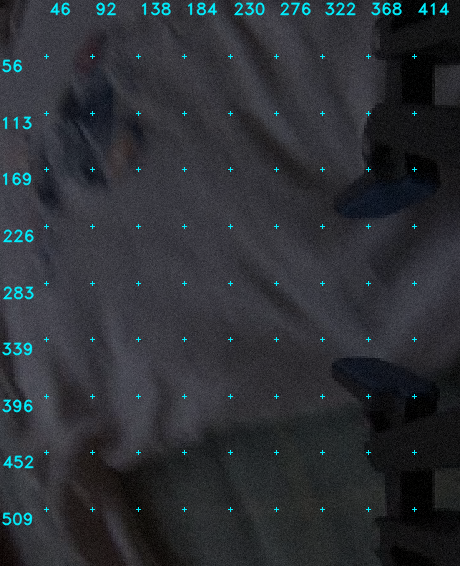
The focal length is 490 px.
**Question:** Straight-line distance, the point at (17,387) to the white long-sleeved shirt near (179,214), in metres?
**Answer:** 0.272

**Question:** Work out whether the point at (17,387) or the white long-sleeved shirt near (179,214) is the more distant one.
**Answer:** point at (17,387)

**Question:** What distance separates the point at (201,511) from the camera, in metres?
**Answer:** 0.242

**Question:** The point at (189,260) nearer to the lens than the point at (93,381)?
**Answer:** Yes

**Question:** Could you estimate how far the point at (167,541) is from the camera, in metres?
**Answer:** 0.266

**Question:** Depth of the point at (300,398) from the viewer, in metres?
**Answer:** 0.193

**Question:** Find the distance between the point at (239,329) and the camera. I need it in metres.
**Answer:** 0.212

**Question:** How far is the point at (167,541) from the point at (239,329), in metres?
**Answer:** 0.154

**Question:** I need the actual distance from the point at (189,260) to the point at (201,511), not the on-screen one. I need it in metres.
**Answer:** 0.134

